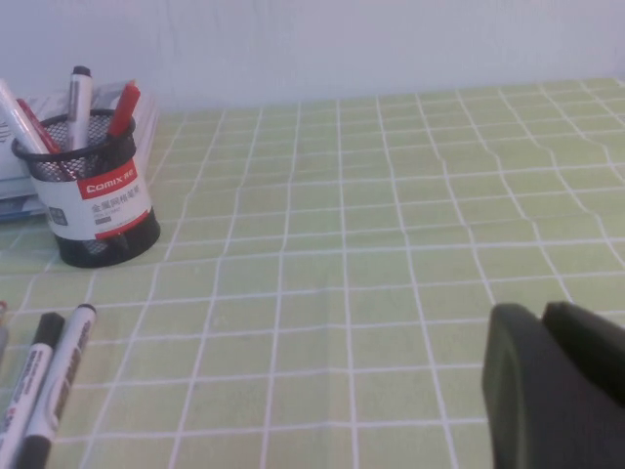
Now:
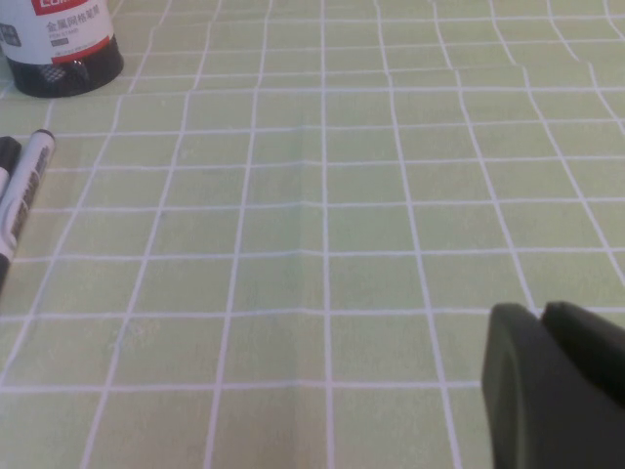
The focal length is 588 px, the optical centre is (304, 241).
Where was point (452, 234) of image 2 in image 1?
[478, 400]
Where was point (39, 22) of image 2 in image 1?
[85, 205]
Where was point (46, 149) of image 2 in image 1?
[88, 324]
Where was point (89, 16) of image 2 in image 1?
[130, 195]
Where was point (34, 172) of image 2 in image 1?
[76, 348]
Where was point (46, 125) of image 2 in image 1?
[88, 298]
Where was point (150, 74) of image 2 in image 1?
[184, 241]
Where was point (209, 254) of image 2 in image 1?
[240, 429]
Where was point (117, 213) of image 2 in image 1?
[152, 386]
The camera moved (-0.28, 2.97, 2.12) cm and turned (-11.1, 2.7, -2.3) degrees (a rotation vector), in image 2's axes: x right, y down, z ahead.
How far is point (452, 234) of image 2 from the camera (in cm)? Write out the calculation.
In image 1: (478, 400)
Lens distortion: small
With the camera's turn undone = (478, 400) rotated by (11.1, -2.7, 2.3) degrees = (439, 287)
Disparity in y = 287 − 234 = 53 px
Pixels from centre = 287 − 241 = 46 px
Depth = (focal length × move down − pixels from centre × move ahead) / disparity = (588 × 2.97 − 46 × 2.12) / 53 = (1746.36 − 97.52) / 53 = 1648.84 / 53 = 31.1 cm
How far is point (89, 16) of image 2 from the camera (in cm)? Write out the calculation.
In image 1: (130, 195)
Lens distortion: small
With the camera's turn undone = (130, 195) rotated by (11.1, -2.7, 2.3) degrees = (97, 67)
Disparity in y = 67 − 16 = 51 px
Pixels from centre = 67 − 241 = -174 px
Depth = (focal length × move down − pixels from centre × move ahead) / disparity = (588 × 2.97 − (-174) × 2.12) / 51 = (1746.36 − (-368.88)) / 51 = 2115.24 / 51 = 41.5 cm
